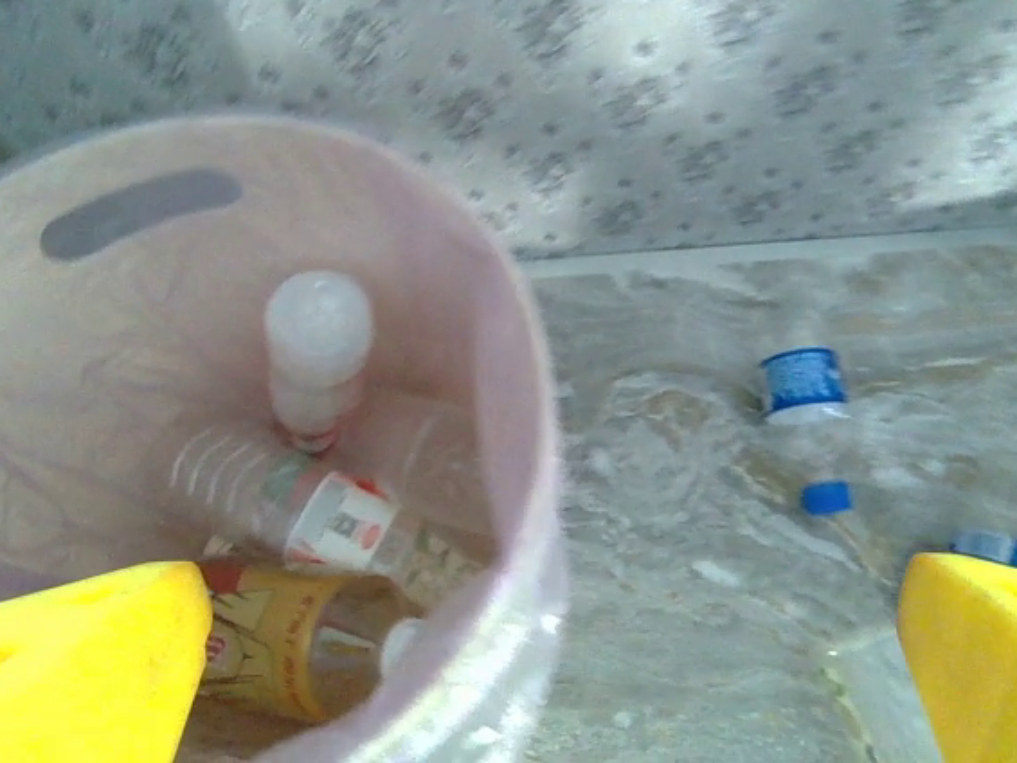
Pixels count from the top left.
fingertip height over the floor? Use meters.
0.420 meters
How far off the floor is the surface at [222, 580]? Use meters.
0.159 meters
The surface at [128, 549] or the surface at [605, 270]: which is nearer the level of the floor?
the surface at [605, 270]
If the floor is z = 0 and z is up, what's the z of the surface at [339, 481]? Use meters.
0.122 meters
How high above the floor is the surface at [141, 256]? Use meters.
0.235 meters
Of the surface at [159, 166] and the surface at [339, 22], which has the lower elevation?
the surface at [339, 22]
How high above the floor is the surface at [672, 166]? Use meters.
0.098 meters
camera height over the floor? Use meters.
0.518 meters
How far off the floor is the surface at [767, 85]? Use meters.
0.174 meters
